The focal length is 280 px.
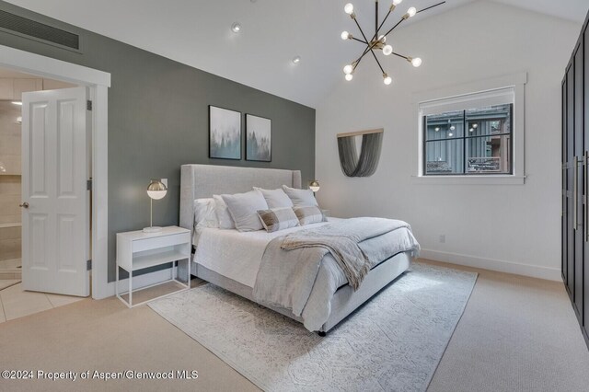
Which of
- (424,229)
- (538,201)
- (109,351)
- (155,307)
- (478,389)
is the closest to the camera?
(478,389)

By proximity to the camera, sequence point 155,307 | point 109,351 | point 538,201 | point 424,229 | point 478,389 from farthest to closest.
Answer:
point 424,229 → point 538,201 → point 155,307 → point 109,351 → point 478,389

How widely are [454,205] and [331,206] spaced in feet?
7.05

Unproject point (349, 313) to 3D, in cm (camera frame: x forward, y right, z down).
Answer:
(253, 49, 104)

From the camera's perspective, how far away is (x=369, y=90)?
4.98m

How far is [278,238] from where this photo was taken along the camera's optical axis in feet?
8.48

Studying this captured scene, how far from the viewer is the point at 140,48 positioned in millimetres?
3191

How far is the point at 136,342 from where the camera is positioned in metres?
2.18

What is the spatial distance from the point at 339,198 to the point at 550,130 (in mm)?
3155

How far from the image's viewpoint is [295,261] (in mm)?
2295

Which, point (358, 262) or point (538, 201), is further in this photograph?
point (538, 201)

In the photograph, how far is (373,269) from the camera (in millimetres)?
2840

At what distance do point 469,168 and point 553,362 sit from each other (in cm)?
290

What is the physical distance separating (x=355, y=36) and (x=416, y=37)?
3.10 feet

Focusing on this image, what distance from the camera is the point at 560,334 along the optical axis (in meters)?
2.30

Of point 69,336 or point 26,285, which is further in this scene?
point 26,285

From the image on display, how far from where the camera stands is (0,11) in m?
2.33

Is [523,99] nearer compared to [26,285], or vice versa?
[26,285]

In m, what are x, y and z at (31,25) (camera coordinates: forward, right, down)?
(2.49, -2.29, -1.49)

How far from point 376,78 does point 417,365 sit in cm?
437

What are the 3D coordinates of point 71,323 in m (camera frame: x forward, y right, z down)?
(2.45, -1.92, 1.10)

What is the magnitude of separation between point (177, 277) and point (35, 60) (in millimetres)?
2592

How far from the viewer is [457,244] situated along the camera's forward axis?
4230mm
